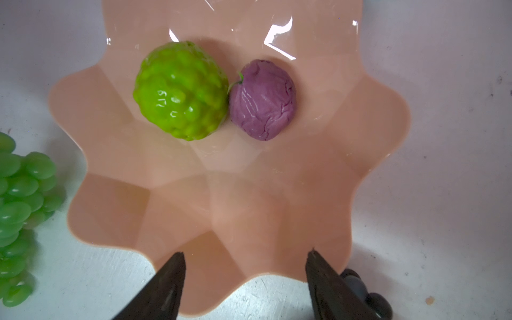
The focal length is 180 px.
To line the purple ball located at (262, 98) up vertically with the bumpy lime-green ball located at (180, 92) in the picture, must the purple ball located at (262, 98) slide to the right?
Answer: no
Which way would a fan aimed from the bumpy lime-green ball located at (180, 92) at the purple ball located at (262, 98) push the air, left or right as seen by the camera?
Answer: right
